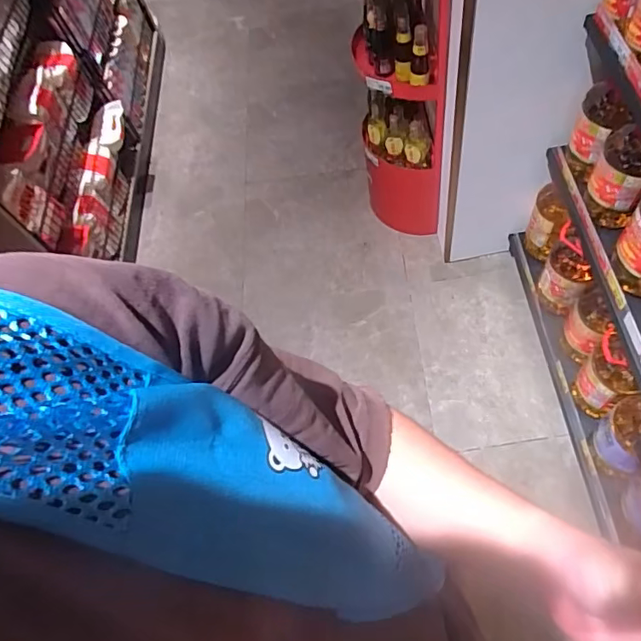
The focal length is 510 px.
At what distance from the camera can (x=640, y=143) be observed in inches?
37.80

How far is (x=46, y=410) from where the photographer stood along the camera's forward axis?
242mm

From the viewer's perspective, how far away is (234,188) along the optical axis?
211.8 centimetres

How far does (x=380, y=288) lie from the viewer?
5.862ft

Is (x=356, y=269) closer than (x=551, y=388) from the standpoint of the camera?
No

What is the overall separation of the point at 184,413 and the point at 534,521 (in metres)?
0.263

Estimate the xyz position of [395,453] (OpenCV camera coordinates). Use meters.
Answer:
(0.066, 0.107, 0.433)

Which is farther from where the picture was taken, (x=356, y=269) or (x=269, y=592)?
(x=356, y=269)

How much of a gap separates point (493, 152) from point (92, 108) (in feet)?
4.755

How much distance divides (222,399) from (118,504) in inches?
3.14

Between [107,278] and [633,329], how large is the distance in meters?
1.100

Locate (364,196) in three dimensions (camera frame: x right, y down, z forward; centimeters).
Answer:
(18.2, -48.4, 192.6)

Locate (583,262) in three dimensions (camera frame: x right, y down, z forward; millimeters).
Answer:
(708, -157, 1273)

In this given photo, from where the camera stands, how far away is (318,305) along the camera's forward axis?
1838mm

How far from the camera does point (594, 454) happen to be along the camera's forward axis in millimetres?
1289

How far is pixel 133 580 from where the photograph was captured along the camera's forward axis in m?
0.226

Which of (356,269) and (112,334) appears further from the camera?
(356,269)

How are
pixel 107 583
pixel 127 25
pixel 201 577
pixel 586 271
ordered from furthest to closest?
pixel 127 25
pixel 586 271
pixel 201 577
pixel 107 583

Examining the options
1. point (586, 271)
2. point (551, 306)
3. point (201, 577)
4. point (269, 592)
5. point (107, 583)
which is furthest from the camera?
point (551, 306)

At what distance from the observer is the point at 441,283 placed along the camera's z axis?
1748 mm

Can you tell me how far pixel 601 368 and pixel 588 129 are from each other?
589 millimetres

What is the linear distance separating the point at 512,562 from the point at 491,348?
1.298 meters

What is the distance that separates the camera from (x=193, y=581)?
0.798ft
